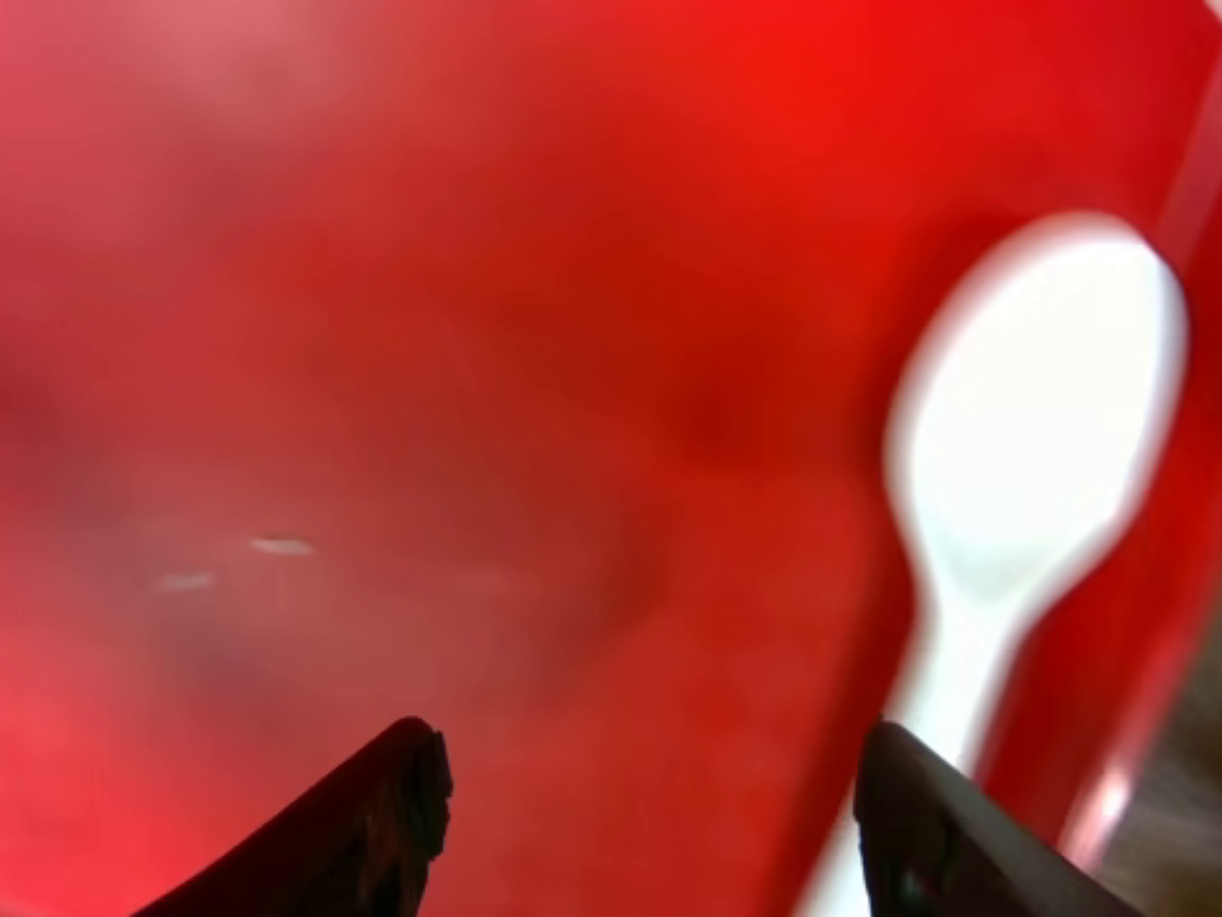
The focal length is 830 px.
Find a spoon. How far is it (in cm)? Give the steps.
Pixel: (1032, 406)
Opposite edges: (894, 407), (1115, 542)
Apparent size = √((1115 − 894)² + (542 − 407)²) = 259 px
Physical size ≈ 3.8 cm
Distance from the camera = focal length × physical size / apparent size = 830 × 3.8 / 259 = 12.2 cm
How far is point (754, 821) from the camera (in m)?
0.153
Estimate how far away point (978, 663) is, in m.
0.132
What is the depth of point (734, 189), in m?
0.125
